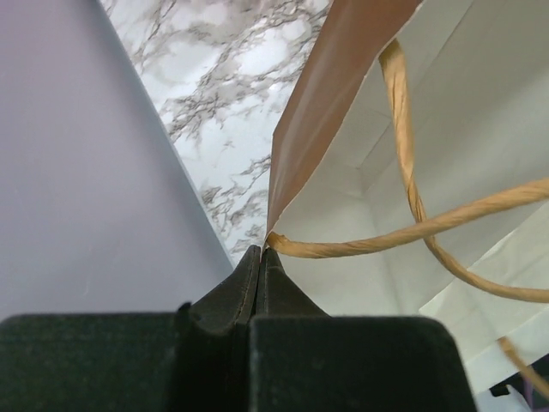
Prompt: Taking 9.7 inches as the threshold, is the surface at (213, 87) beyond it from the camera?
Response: yes

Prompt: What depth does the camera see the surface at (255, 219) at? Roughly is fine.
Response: Roughly 20 inches from the viewpoint.

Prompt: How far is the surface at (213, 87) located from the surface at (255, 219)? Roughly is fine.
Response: ~8 inches

